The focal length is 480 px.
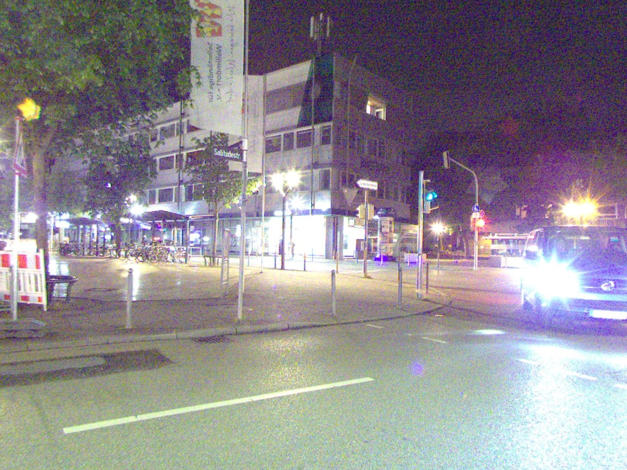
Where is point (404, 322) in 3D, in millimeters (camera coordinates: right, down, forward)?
(1665, 1545, 8896)

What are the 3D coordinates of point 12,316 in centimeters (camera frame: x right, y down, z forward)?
(-492, 128, 745)

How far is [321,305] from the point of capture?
1050 centimetres

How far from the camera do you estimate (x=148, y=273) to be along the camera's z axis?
16363mm

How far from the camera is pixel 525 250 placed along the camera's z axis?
32.6 feet

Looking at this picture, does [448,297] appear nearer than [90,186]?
Yes

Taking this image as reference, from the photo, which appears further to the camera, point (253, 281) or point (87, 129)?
point (253, 281)

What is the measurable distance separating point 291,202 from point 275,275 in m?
24.1

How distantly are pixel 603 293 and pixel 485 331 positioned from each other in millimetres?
2190

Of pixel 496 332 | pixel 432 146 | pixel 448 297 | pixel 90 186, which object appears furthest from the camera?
pixel 432 146

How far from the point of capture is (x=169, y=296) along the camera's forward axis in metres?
10.8

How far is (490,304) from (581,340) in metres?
4.44

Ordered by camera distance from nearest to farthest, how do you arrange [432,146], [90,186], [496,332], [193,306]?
1. [496,332]
2. [193,306]
3. [90,186]
4. [432,146]

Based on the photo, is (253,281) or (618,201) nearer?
(253,281)

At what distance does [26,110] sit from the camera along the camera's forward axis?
8407mm

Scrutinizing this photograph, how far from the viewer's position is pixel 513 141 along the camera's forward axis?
66645 mm

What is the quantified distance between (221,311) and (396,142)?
4042cm

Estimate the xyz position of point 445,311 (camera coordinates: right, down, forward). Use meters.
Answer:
(2.88, 1.61, 10.67)

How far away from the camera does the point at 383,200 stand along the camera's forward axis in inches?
1759

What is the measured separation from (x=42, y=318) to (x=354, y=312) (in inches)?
223

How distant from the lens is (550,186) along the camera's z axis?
45.6 m

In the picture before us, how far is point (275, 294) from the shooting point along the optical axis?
12.1 metres

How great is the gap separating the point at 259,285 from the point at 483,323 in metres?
6.52
